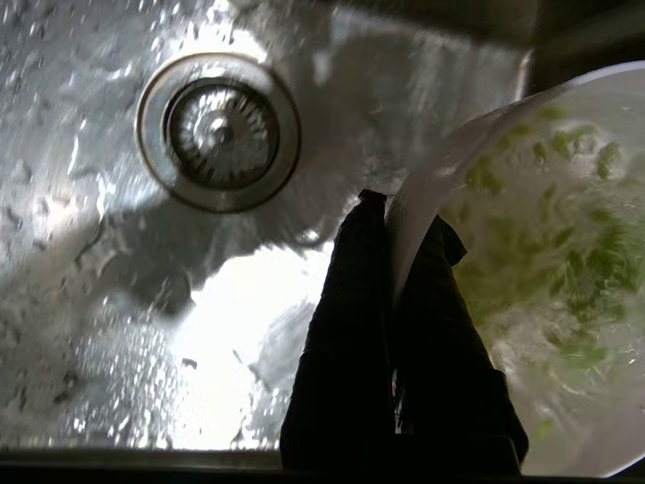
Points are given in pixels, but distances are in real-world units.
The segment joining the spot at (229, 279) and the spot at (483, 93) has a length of 0.24 m.
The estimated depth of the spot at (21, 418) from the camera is 0.35 m.
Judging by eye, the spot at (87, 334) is 0.33 m from the camera.
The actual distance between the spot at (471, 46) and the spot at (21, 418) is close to 0.45 m.
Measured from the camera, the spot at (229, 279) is 0.34 m away.
